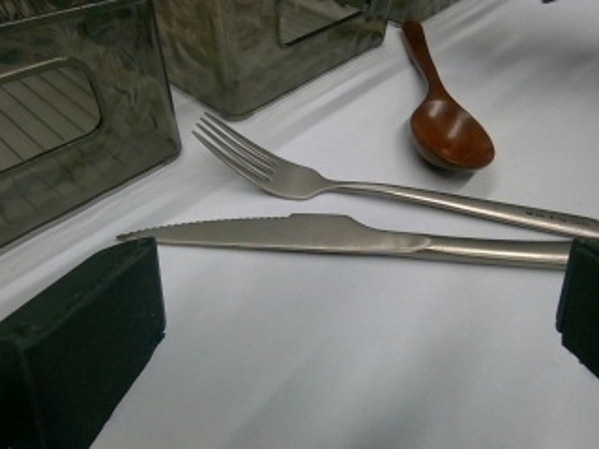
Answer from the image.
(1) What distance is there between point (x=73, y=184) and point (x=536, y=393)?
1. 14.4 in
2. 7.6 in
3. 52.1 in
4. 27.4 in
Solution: 2.
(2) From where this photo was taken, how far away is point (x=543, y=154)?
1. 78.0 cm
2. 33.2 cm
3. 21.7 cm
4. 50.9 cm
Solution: 3.
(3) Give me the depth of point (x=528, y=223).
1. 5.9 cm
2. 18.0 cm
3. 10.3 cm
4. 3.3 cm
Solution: 2.
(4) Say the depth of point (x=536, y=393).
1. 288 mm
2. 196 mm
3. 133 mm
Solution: 3.
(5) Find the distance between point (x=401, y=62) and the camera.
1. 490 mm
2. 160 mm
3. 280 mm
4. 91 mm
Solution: 3.
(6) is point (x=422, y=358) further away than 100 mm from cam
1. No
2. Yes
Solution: 2.
